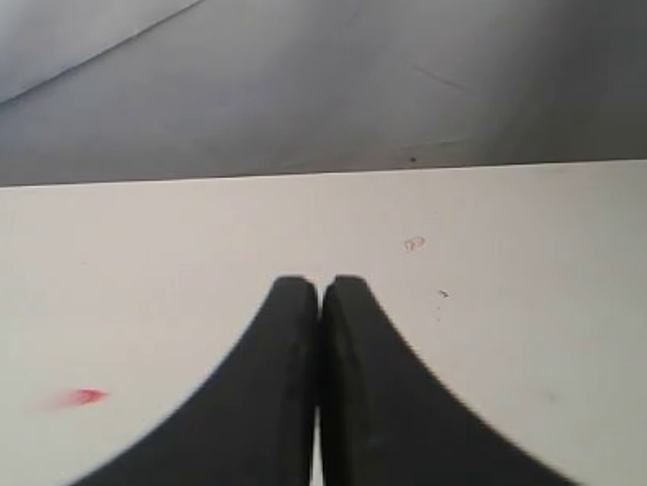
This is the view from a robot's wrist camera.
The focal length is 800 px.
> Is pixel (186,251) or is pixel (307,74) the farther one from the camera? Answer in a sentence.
Measured from the camera, the farther of pixel (186,251) and pixel (307,74) is pixel (307,74).
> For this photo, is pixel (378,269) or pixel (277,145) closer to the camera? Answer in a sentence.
Measured from the camera, the closer of pixel (378,269) and pixel (277,145) is pixel (378,269).
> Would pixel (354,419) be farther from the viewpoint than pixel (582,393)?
no
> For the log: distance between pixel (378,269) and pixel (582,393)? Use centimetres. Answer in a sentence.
distance from pixel (378,269) to pixel (582,393) is roughly 16.3 cm
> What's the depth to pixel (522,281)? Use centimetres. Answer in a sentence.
The camera sees pixel (522,281) at a depth of 55.1 cm.
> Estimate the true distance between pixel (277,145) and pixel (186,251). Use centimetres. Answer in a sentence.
The 3D distance between pixel (277,145) and pixel (186,251) comes to 39.7 cm.
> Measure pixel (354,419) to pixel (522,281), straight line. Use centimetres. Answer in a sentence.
Measured point to point, pixel (354,419) and pixel (522,281) are 48.9 cm apart.
